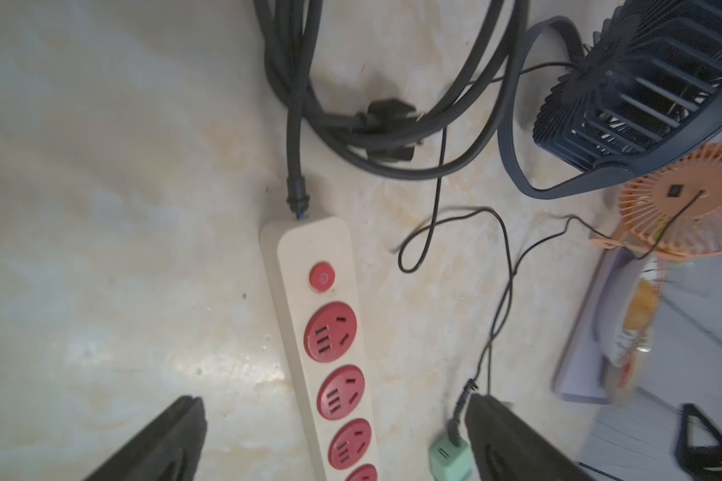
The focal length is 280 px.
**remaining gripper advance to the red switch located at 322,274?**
7.0 centimetres

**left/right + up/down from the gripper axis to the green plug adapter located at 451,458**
Right by 12.9 centimetres; down by 23.3 centimetres

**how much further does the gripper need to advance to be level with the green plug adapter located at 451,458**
10.5 centimetres

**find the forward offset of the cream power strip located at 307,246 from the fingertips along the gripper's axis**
7.1 centimetres

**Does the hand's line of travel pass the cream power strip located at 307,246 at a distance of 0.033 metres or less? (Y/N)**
Y

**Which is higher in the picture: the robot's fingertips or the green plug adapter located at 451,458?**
The robot's fingertips

